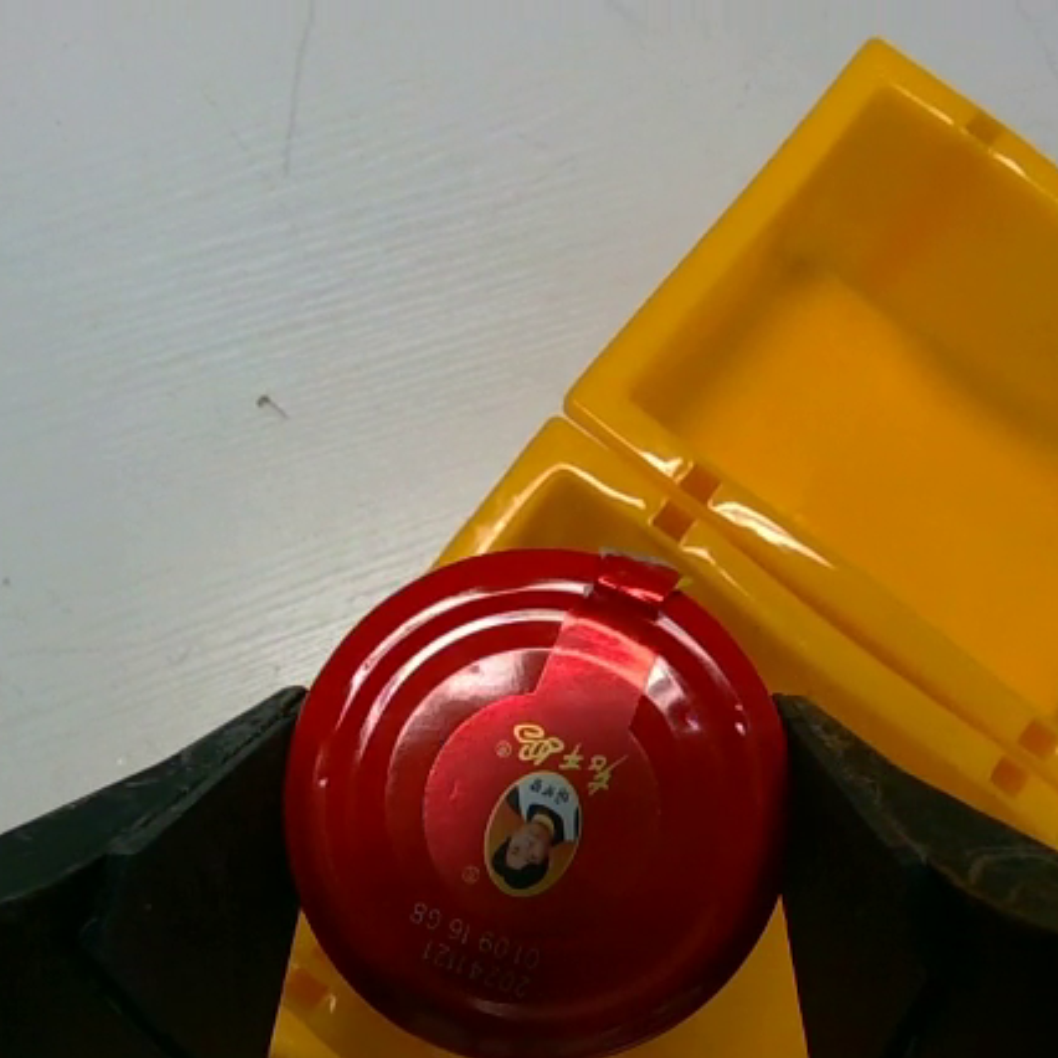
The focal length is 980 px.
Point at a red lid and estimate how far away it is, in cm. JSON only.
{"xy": [535, 820], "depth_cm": 12.1}
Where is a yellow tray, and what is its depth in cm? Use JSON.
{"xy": [999, 478], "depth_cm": 29.2}
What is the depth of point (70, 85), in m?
0.296
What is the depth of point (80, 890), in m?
0.077
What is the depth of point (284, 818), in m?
0.125
